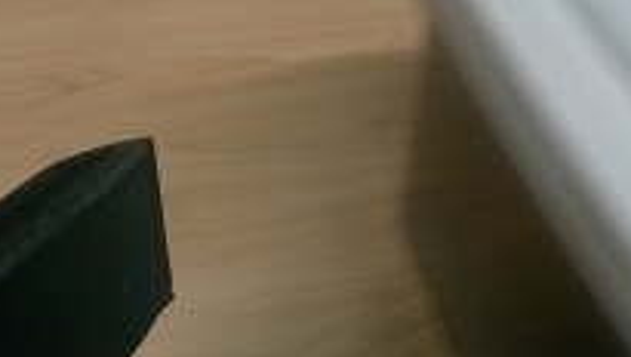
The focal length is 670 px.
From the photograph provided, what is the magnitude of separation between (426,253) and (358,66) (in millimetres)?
120

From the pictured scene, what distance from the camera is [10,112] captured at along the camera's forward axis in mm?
316

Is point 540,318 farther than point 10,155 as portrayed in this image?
No

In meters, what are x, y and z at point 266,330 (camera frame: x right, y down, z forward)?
(-0.017, 0.056, 0.256)

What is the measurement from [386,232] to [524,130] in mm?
128

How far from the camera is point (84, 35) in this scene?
1.158 ft

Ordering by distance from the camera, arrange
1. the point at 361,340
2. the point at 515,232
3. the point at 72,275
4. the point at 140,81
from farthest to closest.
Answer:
the point at 140,81
the point at 515,232
the point at 361,340
the point at 72,275

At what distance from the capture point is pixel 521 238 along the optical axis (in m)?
0.29

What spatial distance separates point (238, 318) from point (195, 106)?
0.11 metres

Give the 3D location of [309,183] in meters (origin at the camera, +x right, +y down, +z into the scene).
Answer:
(-0.001, 0.002, 0.302)

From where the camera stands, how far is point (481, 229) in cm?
29.2

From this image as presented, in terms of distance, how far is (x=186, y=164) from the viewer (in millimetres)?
304

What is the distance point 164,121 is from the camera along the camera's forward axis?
1.047 feet

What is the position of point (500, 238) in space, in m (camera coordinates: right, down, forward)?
(0.082, 0.027, 0.290)

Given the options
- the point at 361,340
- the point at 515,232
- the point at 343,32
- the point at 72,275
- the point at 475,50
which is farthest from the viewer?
the point at 343,32

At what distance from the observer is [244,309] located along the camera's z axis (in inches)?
10.29

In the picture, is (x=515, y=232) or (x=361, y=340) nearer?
(x=361, y=340)

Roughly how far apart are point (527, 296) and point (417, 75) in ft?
0.46

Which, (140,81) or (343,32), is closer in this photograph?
(140,81)

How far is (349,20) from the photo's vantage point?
38.2 centimetres

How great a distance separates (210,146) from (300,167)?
41mm

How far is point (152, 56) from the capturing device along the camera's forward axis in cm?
34.6

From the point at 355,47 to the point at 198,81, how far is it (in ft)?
0.28
